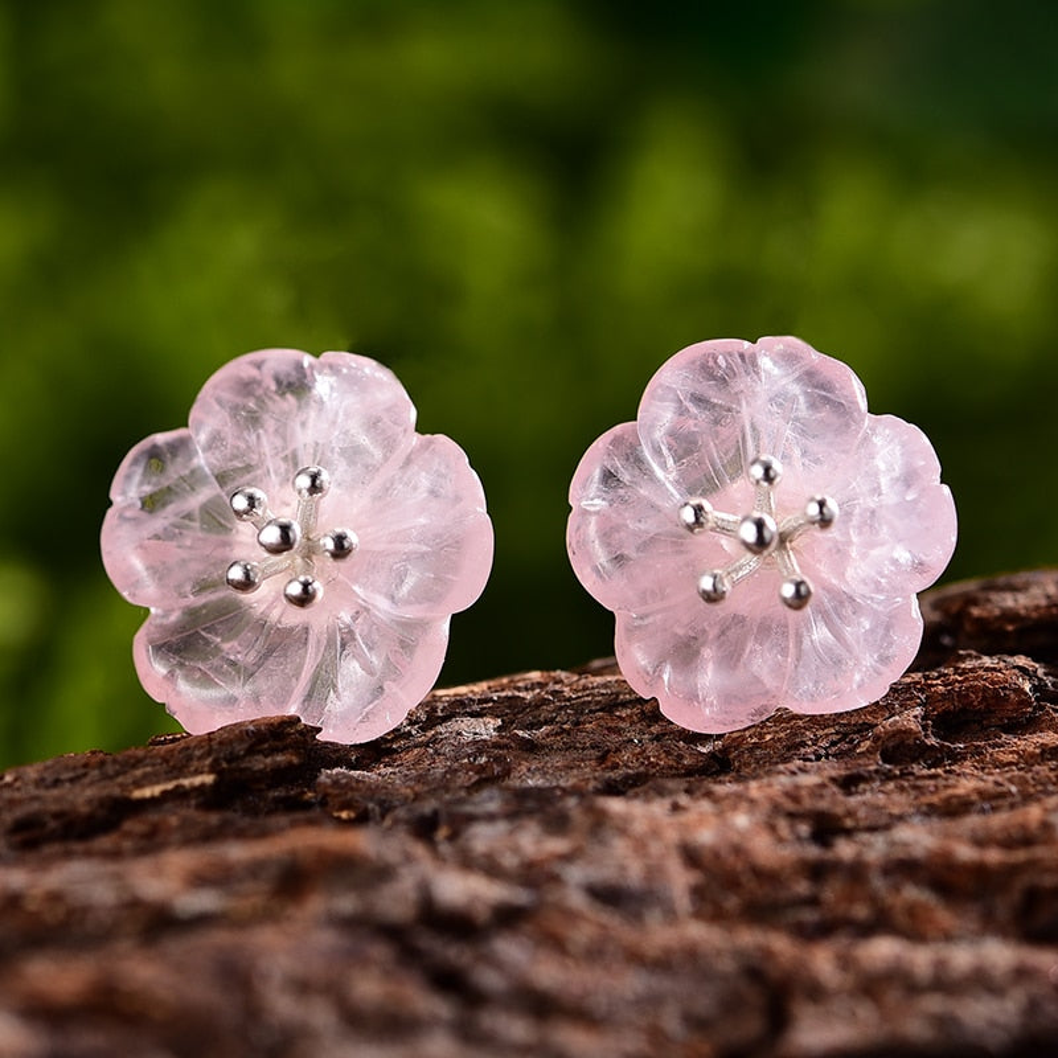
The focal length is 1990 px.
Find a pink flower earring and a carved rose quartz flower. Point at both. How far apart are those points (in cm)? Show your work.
Pink flower earring: at (298, 548), depth ≈ 7.1 cm
Carved rose quartz flower: at (761, 536), depth ≈ 6.9 cm
Difference in the image plane ≈ 1.6 cm
Depth difference = 7.1 - 6.9 = 0.2 cm
Total distance = sqrt(difference in the image plane^2 + depth difference^2) = sqrt(1.6^2 + 0.2^2) = 1.6 cm
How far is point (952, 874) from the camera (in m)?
0.061
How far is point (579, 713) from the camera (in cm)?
7.4
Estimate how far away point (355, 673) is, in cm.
7.1
